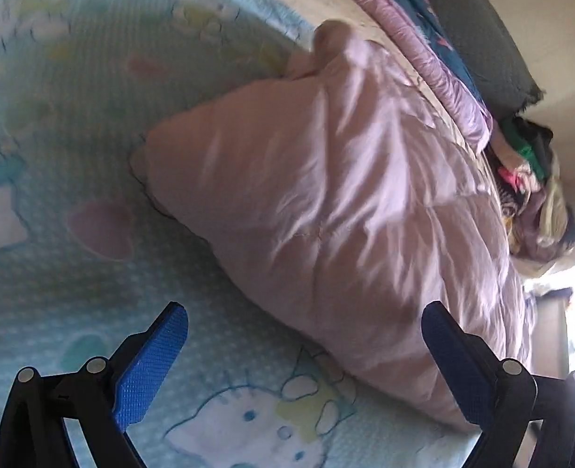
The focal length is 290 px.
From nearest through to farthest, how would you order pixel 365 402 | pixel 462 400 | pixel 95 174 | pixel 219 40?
1. pixel 462 400
2. pixel 95 174
3. pixel 365 402
4. pixel 219 40

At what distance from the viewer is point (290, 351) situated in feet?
0.532

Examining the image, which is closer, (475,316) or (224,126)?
(224,126)

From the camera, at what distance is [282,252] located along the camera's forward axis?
0.104m

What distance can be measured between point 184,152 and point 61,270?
0.075m

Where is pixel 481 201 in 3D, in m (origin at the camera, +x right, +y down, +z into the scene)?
(0.150, -0.024, 0.187)

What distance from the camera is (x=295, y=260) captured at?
0.105 m

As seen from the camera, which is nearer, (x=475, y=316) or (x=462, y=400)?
(x=462, y=400)

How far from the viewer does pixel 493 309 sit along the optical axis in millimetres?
144

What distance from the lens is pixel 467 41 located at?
1177 mm

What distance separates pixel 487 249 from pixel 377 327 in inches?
4.14

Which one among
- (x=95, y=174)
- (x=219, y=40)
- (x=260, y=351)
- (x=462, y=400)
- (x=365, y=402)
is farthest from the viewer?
(x=219, y=40)

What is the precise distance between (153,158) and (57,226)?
56 mm

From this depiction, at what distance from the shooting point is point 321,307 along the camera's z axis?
0.113 meters

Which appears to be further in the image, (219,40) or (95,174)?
(219,40)

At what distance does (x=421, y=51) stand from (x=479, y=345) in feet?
3.489

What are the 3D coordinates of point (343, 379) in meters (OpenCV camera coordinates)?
(0.038, 0.102, 0.180)

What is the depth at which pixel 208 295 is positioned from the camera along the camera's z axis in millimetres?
142

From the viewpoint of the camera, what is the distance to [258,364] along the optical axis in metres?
0.146

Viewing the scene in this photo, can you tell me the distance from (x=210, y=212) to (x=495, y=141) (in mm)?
1877

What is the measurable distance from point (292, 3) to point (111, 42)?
354 mm

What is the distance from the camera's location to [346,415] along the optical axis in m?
0.170

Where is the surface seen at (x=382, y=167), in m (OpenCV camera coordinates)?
(0.039, -0.027, 0.112)
